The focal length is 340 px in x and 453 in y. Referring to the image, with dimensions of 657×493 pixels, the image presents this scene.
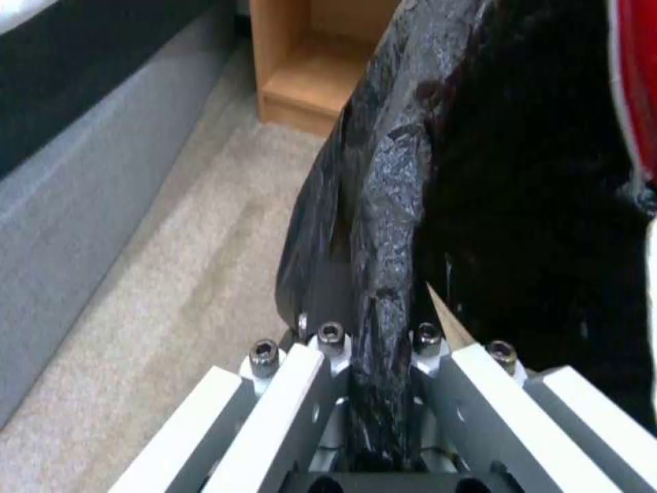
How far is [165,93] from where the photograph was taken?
65.9 cm

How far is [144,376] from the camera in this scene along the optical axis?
487mm

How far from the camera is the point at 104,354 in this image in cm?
50.2

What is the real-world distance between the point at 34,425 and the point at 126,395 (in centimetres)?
11.2

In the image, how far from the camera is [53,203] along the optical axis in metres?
0.45

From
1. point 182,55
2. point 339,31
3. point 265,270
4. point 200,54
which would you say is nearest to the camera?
point 265,270

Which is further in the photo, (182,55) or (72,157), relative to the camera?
(182,55)

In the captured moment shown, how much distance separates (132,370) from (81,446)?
0.09 m

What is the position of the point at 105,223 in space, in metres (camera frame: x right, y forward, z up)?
(-0.372, 0.551, 0.032)

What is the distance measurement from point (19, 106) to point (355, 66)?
0.67m

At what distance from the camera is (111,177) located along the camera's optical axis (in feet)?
1.80

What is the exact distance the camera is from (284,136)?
0.80 m

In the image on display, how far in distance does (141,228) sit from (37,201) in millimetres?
203

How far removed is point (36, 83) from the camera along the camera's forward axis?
0.41m

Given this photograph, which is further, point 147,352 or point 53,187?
point 147,352

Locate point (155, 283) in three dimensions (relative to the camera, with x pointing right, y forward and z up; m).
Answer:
(-0.299, 0.571, -0.044)

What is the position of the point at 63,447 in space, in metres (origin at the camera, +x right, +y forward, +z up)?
(-0.347, 0.433, -0.194)

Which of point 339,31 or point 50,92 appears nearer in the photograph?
point 50,92

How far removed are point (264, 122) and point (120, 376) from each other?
525mm

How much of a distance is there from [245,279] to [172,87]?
35.0 cm

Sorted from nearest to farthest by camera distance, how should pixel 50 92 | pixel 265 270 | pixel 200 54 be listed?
pixel 50 92
pixel 265 270
pixel 200 54

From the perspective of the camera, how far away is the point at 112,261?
58.1 cm

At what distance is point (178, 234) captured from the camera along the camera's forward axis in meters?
0.63
